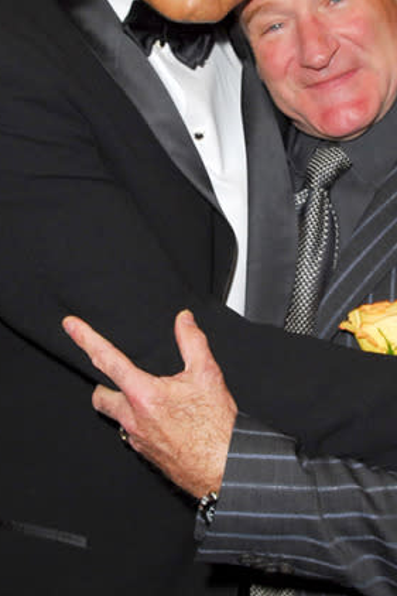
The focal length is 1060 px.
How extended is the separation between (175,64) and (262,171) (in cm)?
22

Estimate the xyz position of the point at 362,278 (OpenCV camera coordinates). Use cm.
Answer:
(24, -3, 152)

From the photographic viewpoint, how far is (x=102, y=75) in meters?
1.41

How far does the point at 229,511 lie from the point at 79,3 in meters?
0.70

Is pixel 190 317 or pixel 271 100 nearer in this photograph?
pixel 190 317

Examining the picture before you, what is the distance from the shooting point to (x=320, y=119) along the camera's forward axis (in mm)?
1757

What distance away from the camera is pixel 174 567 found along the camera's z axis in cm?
152

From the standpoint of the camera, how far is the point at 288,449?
131cm

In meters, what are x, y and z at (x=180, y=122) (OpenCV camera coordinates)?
(-0.03, -0.24, 1.45)

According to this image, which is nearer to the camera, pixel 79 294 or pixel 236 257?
pixel 79 294

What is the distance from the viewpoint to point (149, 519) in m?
1.49

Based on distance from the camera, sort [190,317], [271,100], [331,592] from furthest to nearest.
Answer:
[271,100], [331,592], [190,317]

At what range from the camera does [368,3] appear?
173 centimetres

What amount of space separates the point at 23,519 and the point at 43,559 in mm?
62

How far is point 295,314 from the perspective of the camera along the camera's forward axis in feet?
5.22

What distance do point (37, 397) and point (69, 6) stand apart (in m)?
0.53

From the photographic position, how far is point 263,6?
5.80 feet

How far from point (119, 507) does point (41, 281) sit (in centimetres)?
36

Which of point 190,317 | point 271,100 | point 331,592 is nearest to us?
point 190,317

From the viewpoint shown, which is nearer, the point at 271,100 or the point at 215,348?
the point at 215,348

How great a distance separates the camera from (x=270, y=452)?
4.26ft

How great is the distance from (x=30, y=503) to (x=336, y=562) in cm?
42

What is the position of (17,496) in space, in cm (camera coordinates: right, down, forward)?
(-24, 27, 146)
